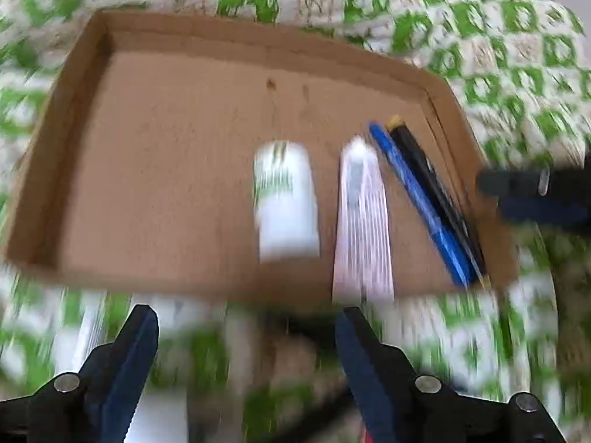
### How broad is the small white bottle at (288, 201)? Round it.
approx. 0.03 metres

